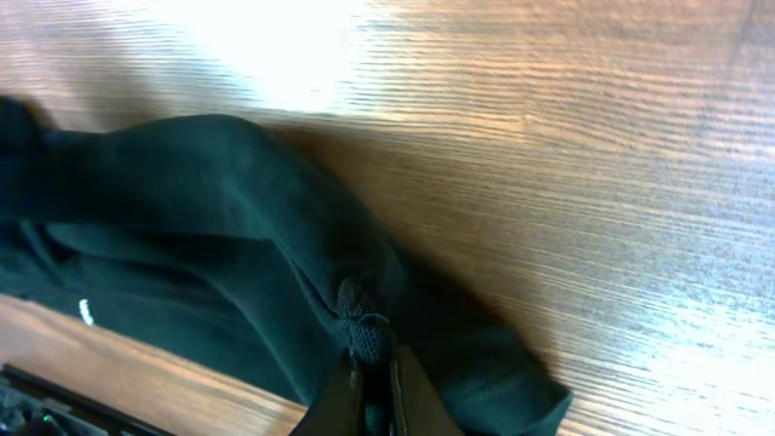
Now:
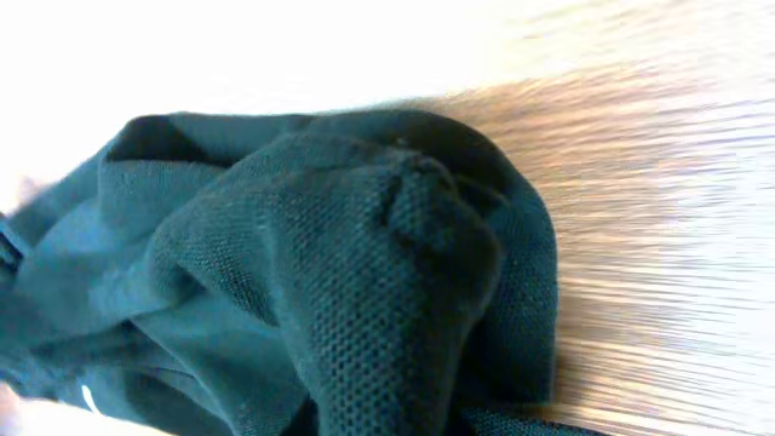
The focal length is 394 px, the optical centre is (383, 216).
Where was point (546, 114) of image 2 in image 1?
[593, 197]
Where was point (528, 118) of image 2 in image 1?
[583, 196]
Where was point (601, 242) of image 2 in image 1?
[598, 266]
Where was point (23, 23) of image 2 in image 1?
[188, 0]
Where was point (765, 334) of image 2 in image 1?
[659, 322]
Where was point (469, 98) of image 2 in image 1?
[554, 176]
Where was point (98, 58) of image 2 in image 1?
[263, 54]
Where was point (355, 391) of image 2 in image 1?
on the gripper
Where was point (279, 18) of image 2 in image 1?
[446, 91]
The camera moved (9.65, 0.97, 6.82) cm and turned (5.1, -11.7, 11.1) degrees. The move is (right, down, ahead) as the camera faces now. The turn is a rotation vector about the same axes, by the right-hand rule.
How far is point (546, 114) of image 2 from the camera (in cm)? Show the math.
In image 1: (593, 197)
Lens distortion: small
With the camera's turn undone = (593, 197) rotated by (-5.1, 11.7, -11.1) degrees = (703, 178)
Parallax in x = 703 − 546 = 157 px
Pixels from centre = 703 − 383 = 320 px
Depth = (focal length × move right − pixels from centre × move ahead) ÷ parallax = (394 × 9.65 − 320 × 6.82) ÷ 157 = (3802.1 − 2182.4) ÷ 157 = 1619.7 ÷ 157 = 10.3 cm
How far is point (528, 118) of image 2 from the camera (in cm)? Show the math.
In image 1: (583, 196)
Lens distortion: small
With the camera's turn undone = (583, 196) rotated by (-5.1, 11.7, -11.1) degrees = (690, 179)
Parallax in x = 690 − 528 = 162 px
Pixels from centre = 690 − 383 = 307 px
Depth = (focal length × move right − pixels from centre × move ahead) ÷ parallax = (394 × 9.65 − 307 × 6.82) ÷ 162 = (3802.1 − 2093.74) ÷ 162 = 1708.36 ÷ 162 = 10.5 cm
